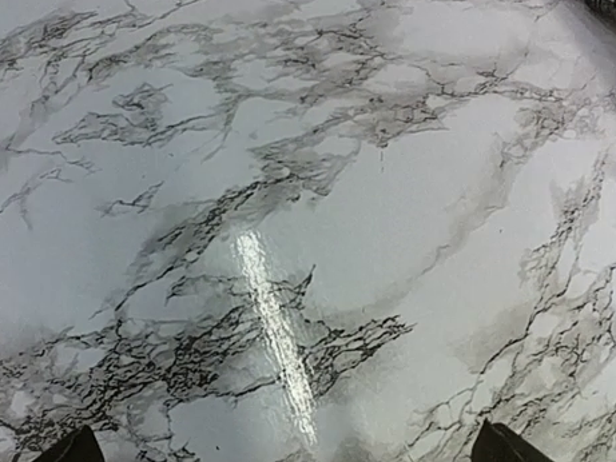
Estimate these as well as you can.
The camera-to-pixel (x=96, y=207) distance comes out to 0.22 metres.
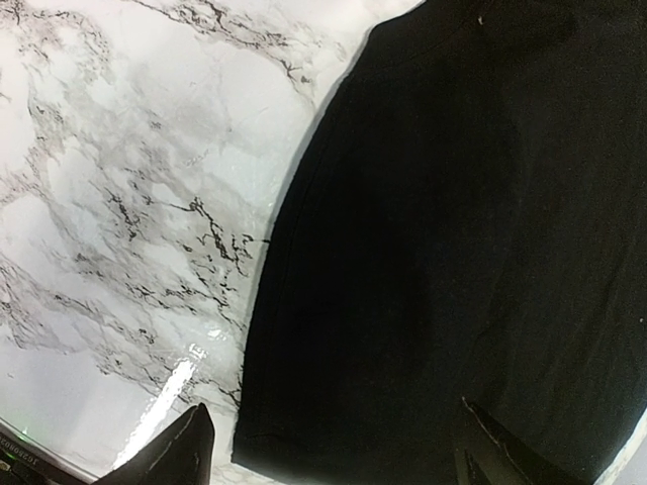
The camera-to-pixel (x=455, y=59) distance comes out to 0.14 metres.
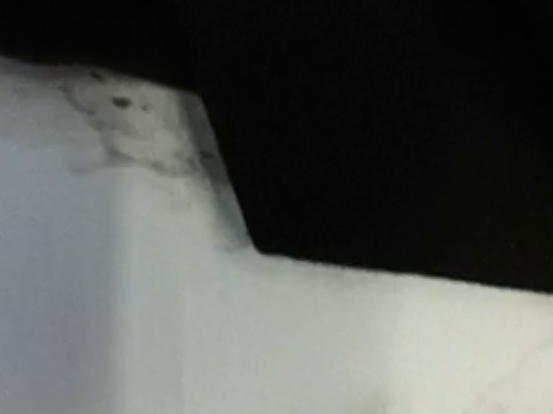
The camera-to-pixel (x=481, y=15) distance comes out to 0.10 metres.
